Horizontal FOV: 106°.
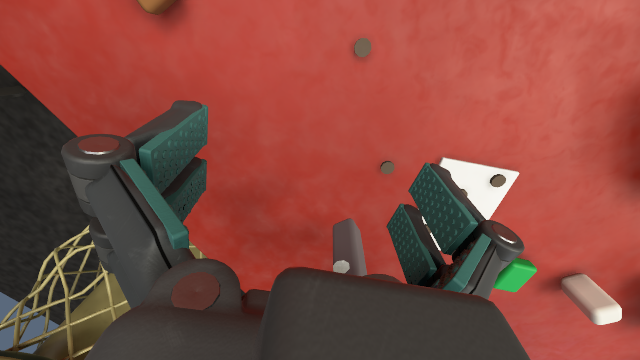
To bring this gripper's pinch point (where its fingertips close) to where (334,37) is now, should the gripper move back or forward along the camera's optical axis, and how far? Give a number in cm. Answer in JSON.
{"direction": "forward", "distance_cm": 20.3}

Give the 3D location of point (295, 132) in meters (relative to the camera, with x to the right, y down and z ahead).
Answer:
(-0.041, -0.079, 0.407)

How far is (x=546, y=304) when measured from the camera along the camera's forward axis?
0.594m

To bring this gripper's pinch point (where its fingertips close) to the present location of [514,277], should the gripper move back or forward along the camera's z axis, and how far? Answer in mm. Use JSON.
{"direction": "forward", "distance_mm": 375}

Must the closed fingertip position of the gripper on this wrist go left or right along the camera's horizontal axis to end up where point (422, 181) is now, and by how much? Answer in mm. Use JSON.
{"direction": "right", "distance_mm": 59}

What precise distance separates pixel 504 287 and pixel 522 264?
0.218ft

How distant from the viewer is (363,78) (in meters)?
0.363

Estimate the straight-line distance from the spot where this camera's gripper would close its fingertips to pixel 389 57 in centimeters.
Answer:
29.2

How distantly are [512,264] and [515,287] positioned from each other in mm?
70

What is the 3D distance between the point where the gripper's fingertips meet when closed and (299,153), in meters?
0.294

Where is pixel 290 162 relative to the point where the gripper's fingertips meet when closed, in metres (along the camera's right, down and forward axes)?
(-0.048, -0.029, 0.298)

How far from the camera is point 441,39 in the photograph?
1.099 feet

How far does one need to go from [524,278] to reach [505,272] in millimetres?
43

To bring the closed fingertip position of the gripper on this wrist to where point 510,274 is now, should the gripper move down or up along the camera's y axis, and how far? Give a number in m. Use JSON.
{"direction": "down", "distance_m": 0.199}

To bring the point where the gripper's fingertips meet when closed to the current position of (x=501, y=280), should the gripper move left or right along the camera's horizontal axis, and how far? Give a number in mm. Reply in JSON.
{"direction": "right", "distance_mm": 390}

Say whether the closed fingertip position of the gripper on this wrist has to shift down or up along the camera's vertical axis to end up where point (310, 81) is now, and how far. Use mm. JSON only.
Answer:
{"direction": "up", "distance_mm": 146}

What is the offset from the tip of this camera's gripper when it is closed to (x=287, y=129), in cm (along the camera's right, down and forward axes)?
(-5.0, -8.1, 26.9)

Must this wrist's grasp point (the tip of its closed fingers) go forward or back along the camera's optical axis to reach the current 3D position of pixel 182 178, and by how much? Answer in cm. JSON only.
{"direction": "back", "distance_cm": 2.4}

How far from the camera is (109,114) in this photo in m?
0.404

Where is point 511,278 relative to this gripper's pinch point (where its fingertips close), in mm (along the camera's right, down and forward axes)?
(407, 209, 377)
